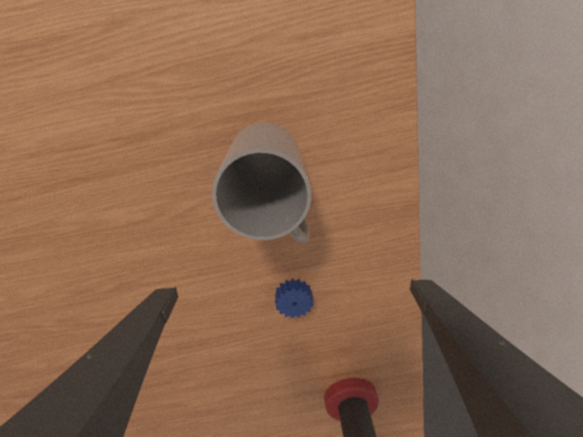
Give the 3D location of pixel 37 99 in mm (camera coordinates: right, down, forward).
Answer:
(-247, -116, 306)

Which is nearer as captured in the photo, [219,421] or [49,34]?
[49,34]

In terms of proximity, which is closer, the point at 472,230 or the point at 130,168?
the point at 130,168

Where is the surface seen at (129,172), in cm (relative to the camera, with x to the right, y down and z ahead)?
(-17.6, -5.0, 34.3)

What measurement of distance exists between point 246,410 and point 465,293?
86.9cm

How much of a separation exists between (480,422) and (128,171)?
1.179ft

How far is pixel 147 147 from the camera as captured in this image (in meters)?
0.332

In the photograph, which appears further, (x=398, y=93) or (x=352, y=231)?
(x=352, y=231)

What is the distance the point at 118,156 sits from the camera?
335 millimetres

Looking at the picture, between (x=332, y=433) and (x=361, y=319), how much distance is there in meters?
0.282

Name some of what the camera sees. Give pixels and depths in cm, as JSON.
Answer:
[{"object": "mug", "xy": [263, 185], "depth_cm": 35.4}, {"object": "gear", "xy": [293, 298], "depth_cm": 40.6}]

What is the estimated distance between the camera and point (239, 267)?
1.333 ft

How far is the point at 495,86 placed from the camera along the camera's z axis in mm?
723

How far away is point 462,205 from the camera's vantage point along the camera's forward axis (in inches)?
38.64

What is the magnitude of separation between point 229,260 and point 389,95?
26.6 cm

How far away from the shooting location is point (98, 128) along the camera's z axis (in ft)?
1.055

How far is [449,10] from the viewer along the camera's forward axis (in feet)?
2.749

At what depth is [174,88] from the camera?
1.012 ft
